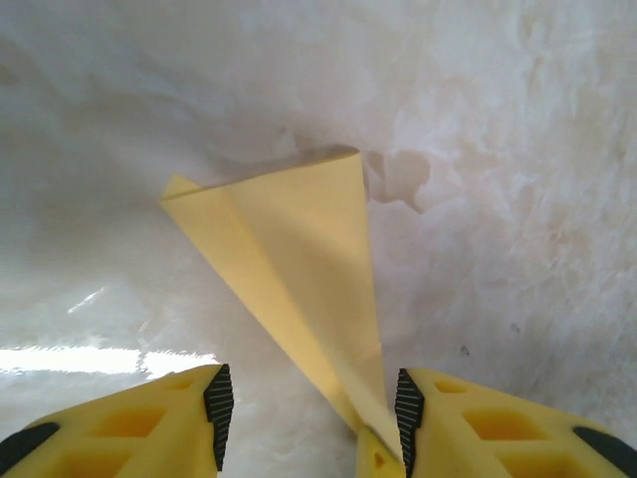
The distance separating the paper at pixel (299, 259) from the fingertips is 3.0 inches.
